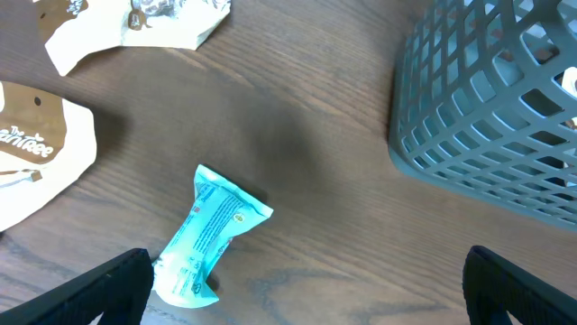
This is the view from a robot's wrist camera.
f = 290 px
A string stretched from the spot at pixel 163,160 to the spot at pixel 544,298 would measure 30.5cm.
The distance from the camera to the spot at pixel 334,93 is 38.8cm.
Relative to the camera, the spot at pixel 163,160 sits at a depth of 30.1cm.
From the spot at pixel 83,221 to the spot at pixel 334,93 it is 31.3cm.
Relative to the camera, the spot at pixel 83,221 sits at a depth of 26.3cm.
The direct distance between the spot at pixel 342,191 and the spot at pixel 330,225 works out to 4.2cm.
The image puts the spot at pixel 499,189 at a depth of 32.2cm.
